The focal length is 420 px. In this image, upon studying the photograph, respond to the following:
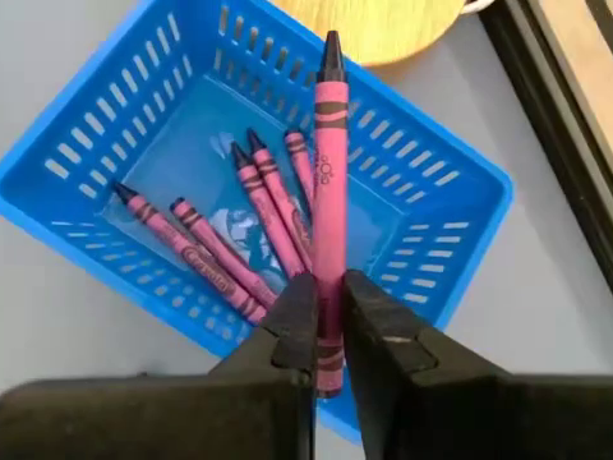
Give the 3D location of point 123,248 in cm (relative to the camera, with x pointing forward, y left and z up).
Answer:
(15.9, 7.1, -0.7)

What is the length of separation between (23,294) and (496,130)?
0.809 feet

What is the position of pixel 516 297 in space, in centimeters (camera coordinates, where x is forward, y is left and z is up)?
(22.0, -10.9, -3.5)

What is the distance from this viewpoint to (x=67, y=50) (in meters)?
0.189

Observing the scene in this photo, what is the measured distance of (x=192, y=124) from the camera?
194mm

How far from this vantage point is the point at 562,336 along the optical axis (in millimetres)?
223

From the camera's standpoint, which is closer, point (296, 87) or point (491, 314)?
point (296, 87)

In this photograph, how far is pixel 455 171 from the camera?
0.170m

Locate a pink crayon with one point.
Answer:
(327, 179)

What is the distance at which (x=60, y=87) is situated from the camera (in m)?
0.186

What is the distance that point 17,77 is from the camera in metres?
0.183

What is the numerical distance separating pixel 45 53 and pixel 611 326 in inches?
12.55

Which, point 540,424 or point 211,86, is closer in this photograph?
point 540,424

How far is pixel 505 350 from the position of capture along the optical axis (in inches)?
8.45

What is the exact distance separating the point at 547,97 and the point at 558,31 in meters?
0.043

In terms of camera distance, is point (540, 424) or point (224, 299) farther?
point (224, 299)

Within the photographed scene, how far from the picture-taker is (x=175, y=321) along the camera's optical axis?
130 mm

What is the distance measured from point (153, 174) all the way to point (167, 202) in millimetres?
15
